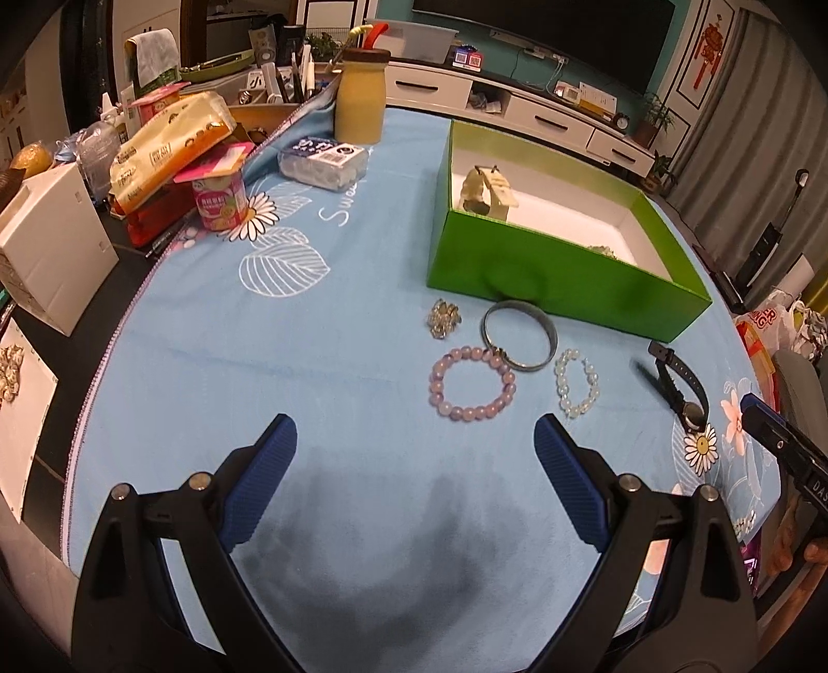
Of the green box and the yellow jar, which lies nearer to the camera? the green box
Tell me if the sparkly brooch is wider than 50 millimetres. True or false? false
Judging from the image, how far is the green box at (543, 269) from the black watch at (678, 385) (mm)? ~203 millimetres
Checking: how far is the pink cup at (219, 200) from the sparkly brooch at (444, 318) (mm)? ~215 millimetres
Could you estimate how far the black watch is from the camera (mm)? ~235 millimetres
